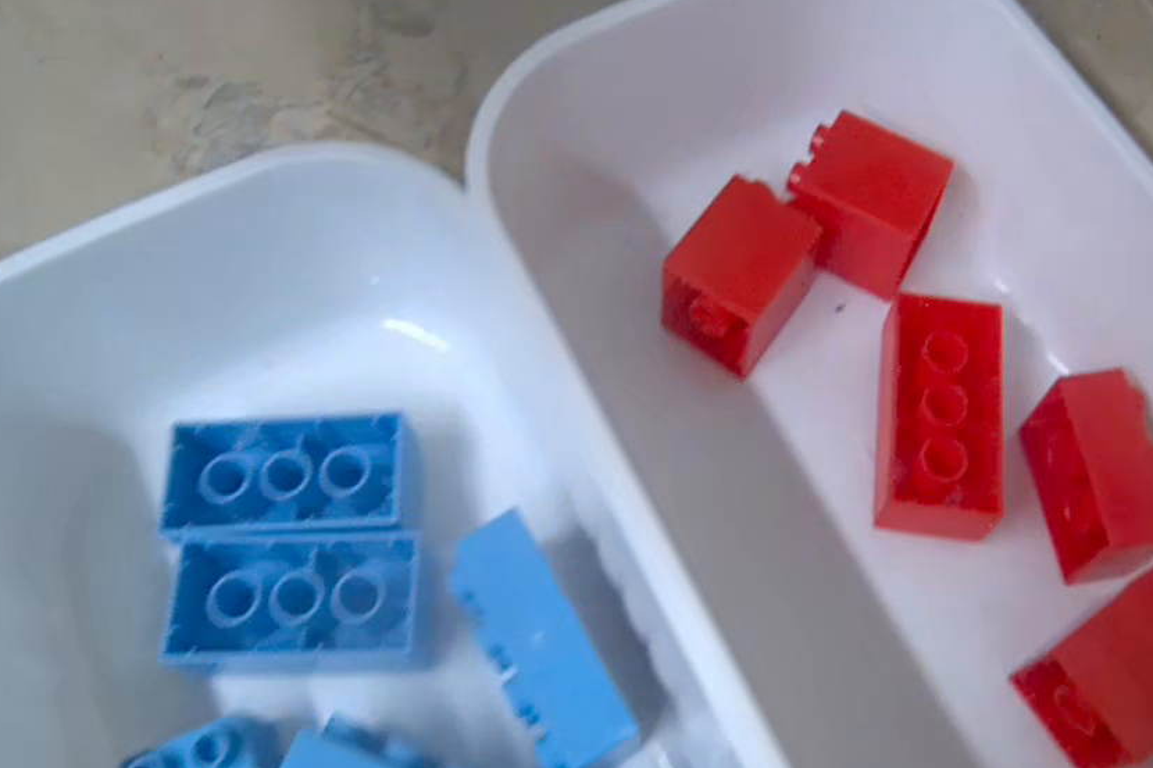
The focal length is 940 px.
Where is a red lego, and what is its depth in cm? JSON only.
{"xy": [866, 179], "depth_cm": 28.1}
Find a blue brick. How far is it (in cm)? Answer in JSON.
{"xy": [578, 718], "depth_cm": 22.9}
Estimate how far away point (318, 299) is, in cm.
28.3
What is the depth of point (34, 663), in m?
0.252
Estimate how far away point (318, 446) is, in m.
0.270
